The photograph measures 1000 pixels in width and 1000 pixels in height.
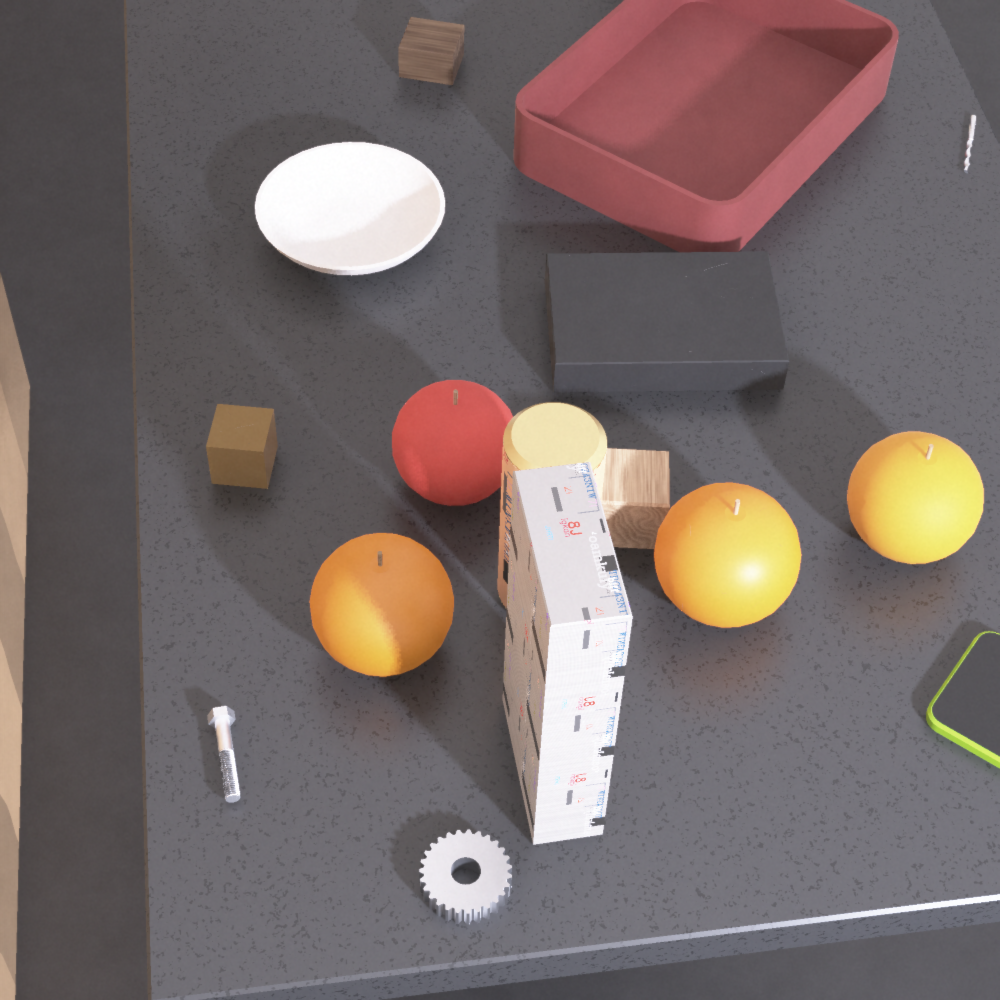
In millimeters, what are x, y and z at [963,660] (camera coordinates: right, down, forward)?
(254, 88, 998)

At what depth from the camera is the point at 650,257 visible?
1167mm

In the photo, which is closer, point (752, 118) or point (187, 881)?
point (187, 881)

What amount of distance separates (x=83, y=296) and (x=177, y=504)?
151.4 cm

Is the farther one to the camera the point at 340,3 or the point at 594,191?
the point at 340,3

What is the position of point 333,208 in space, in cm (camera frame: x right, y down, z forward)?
(-11.2, -19.5, 122.2)

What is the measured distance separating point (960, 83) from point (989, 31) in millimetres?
1720

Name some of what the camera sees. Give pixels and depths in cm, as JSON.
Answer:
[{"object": "tray", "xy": [702, 111], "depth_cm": 129.7}]

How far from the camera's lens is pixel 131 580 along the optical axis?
86.64 inches

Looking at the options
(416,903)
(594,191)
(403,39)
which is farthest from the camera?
(403,39)

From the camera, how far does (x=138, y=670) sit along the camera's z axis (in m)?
2.12

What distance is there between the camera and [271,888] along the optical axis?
2.990ft

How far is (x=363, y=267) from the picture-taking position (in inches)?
45.45

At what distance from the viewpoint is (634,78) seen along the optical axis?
1.32m

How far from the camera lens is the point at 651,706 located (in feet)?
3.23

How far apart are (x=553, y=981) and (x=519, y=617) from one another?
1109 mm

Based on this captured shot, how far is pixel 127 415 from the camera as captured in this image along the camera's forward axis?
2367 mm

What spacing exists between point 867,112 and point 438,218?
33.6cm
